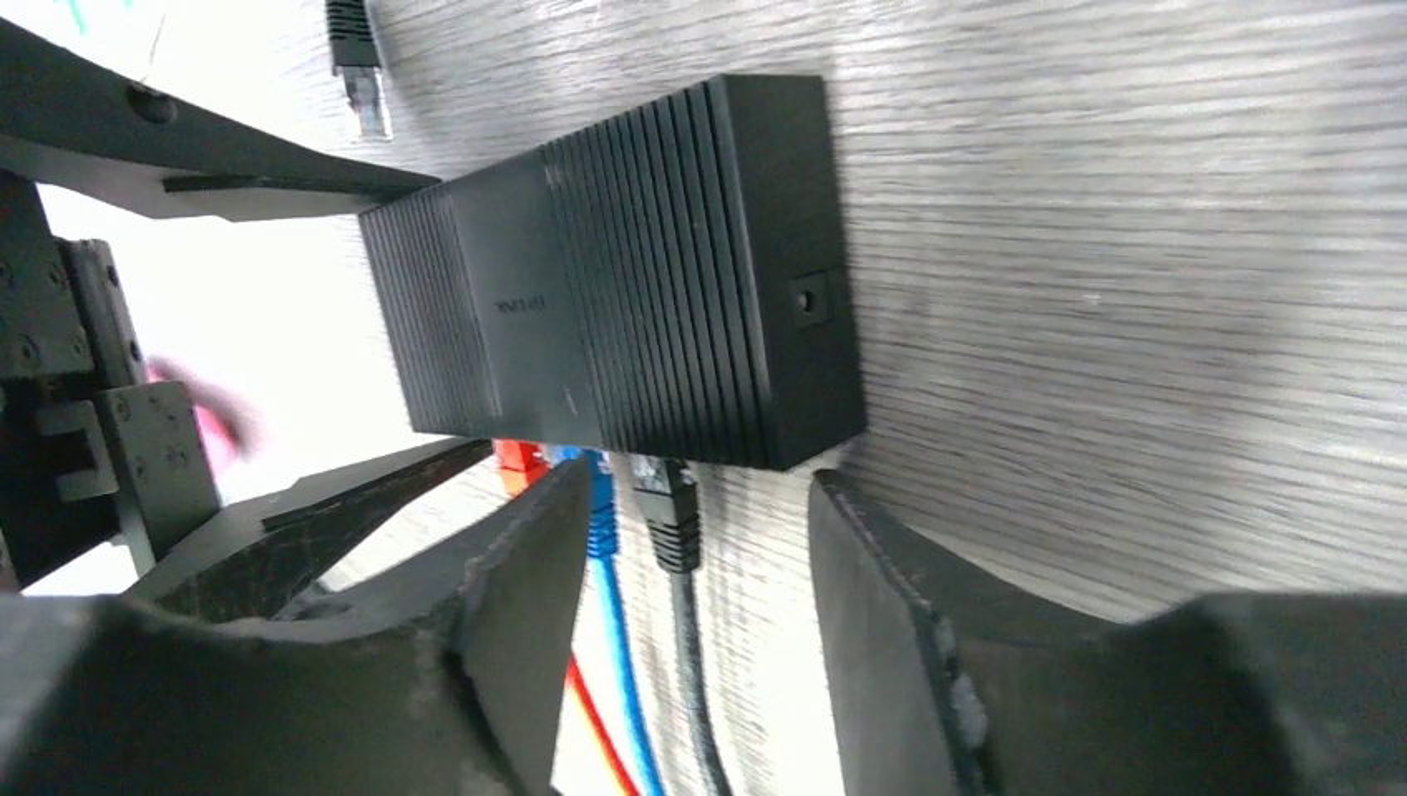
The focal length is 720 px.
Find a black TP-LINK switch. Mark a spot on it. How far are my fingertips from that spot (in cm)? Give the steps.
Where the fingertips would meet: pixel (692, 482), depth ≈ 14.9 cm
Black TP-LINK switch: pixel (613, 286), depth ≈ 14.0 cm
Forward = object depth - fingertip depth = 14.0 - 14.9 = -0.9 cm
Right of the fingertips ≈ -1.5 cm
Down from the fingertips ≈ -3.9 cm
Total distance = sqrt(forward^2 + right^2 + down^2) = sqrt((-0.9)^2 + (-1.5)^2 + (-3.9)^2) = 4.3 cm
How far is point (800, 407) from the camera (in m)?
0.13
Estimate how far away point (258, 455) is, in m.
0.44
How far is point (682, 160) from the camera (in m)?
0.12
